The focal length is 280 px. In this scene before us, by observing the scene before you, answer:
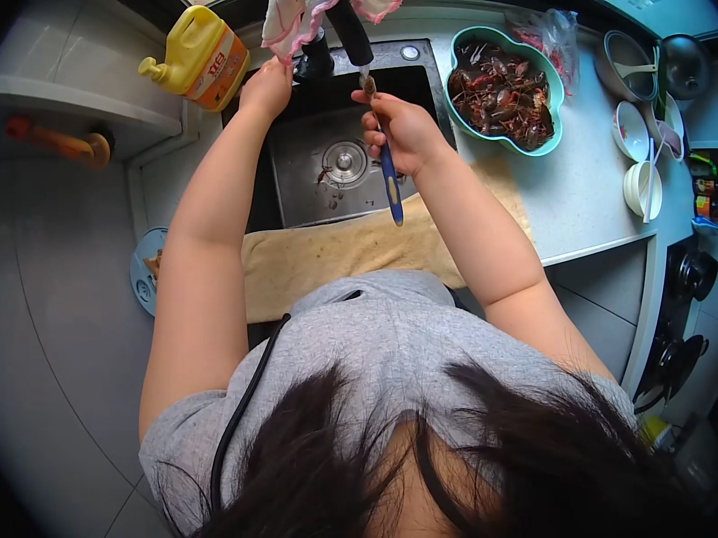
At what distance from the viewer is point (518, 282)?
266 mm

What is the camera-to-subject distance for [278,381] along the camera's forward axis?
7.07 inches

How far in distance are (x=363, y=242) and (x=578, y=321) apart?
1573 millimetres

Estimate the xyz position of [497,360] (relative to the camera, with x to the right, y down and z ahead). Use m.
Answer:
(0.102, 0.069, 0.179)

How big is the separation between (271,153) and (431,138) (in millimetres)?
539

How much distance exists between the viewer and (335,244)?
0.510 metres

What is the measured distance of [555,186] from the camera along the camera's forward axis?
473mm

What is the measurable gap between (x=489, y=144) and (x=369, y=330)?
17.48 inches

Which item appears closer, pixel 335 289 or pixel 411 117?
pixel 411 117

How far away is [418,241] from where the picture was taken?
1.673 ft

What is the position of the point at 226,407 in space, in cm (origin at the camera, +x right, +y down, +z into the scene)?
(-8.5, 8.9, 14.7)

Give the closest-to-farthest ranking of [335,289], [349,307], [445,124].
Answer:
[349,307] < [335,289] < [445,124]

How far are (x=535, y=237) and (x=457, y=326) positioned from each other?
430 mm

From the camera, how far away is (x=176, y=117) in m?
0.414

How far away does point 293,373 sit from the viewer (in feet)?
0.616

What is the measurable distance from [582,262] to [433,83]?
224.5 cm

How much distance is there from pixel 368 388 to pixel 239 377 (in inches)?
3.53

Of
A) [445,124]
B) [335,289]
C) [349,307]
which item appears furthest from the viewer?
[445,124]

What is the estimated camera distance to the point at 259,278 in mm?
535

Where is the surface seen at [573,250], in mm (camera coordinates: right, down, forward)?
(499, -38, 505)

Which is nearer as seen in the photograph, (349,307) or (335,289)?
(349,307)

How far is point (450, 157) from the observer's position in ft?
0.838
